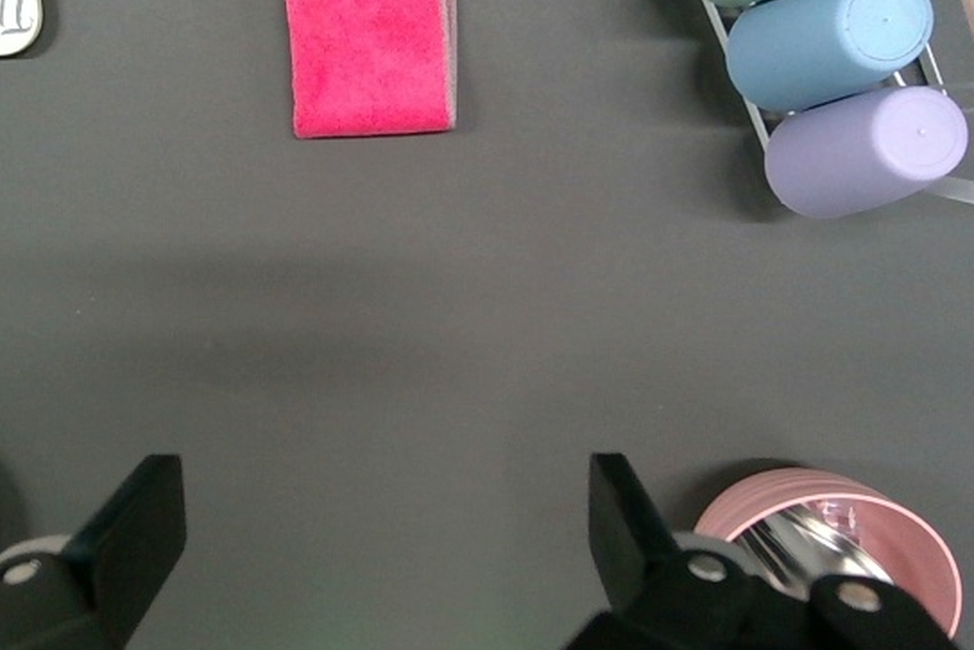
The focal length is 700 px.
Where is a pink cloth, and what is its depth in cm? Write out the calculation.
Pixel: (371, 38)
Edge pixels: (292, 54), (453, 48)
Size in pixels = sqrt((453 - 292)**2 + (54 - 48)**2) = 161 px
True size ~ 11.7 cm
Distance from the camera = focal length * true size / size in pixels = 700 * 11.7 / 161 = 50.9 cm
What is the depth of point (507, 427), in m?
0.58
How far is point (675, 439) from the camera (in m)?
0.58
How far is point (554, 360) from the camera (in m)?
0.57
